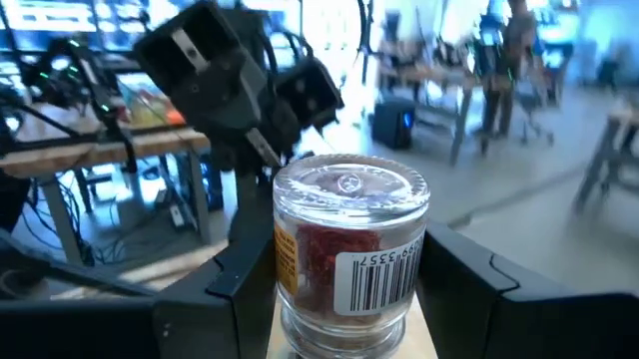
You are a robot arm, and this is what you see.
Question: Find the distance between the jar at 351,198 and the camera. Give it in m. Format: JSON
Answer: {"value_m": 0.076}

